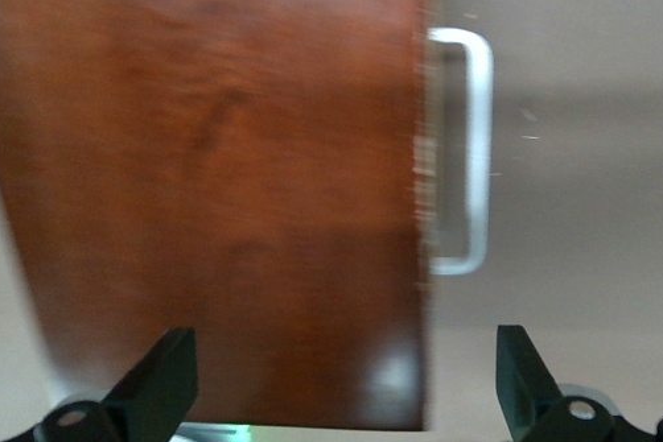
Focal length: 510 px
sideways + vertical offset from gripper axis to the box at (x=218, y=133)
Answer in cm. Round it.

8 centimetres to the left, 6 centimetres up

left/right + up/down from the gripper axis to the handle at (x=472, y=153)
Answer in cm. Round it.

10 centimetres to the right, 3 centimetres up

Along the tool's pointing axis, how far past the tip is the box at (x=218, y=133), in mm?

118 millimetres

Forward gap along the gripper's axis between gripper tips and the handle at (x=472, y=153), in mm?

325 millimetres

